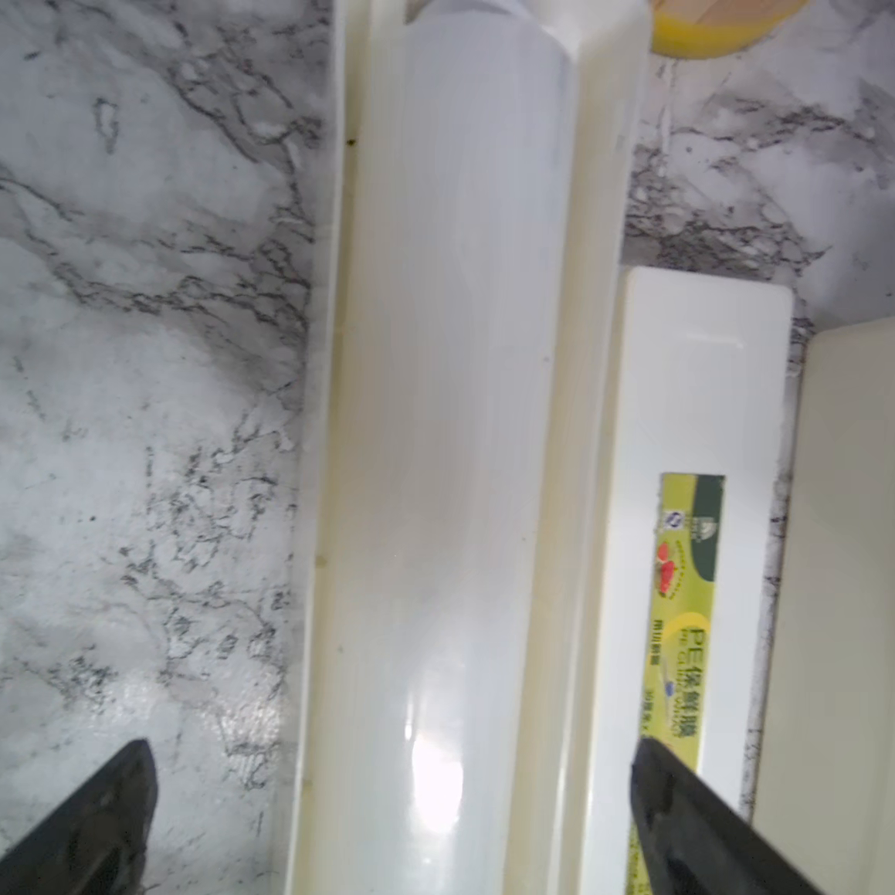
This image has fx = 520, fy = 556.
1. If the end effector should aim straight at the plastic wrap roll at (466, 165), what in-plane move is needed?
0.8 inches to the right, then 3.7 inches up
2. In the direction the gripper is pointing, how far off is the plastic wrap roll at (466, 165)?
Approx. 2.9 inches
